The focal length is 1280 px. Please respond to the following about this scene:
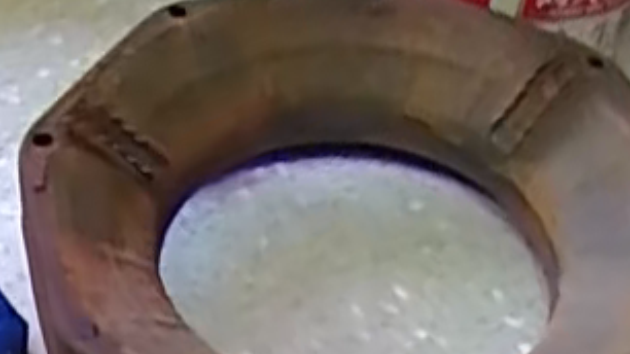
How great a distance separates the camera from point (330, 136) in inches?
22.04

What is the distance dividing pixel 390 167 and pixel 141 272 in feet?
0.550

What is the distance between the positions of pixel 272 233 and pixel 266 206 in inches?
0.69

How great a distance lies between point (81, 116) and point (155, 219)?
4.7 centimetres

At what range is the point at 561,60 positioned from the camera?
0.516 m

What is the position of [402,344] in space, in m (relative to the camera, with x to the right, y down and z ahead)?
(0.035, 0.066, 0.504)

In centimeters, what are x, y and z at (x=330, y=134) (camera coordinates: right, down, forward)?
(0.7, -1.8, 55.8)

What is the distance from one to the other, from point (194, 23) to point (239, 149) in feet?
0.199

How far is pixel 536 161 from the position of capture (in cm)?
51.7

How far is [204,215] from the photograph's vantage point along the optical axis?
1.799ft

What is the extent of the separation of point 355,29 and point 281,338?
0.134 m

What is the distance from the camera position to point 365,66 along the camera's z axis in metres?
0.530

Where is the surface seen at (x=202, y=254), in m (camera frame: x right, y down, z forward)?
(-0.047, 0.032, 0.534)

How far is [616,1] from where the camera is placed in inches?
21.93

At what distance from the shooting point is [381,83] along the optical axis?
0.528 meters

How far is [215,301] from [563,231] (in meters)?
0.140

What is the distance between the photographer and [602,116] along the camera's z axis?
0.497 metres

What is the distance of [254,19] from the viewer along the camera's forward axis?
0.516 meters
